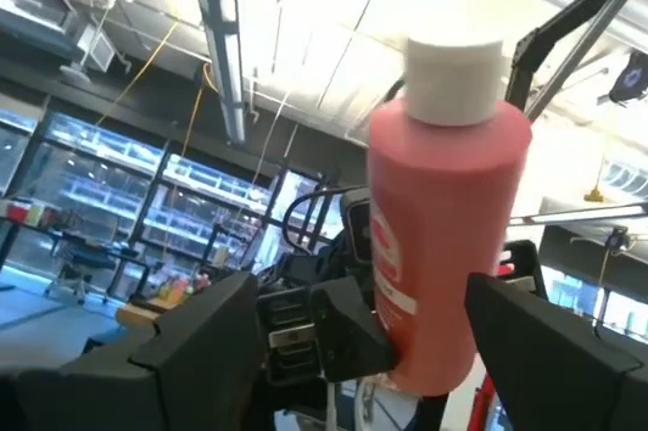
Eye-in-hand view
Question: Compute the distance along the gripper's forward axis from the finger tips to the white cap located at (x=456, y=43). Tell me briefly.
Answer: That'd be 0.8 cm.

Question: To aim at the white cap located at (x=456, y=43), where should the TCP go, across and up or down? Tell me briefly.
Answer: The offset is 2.0 cm right and 6.2 cm up.

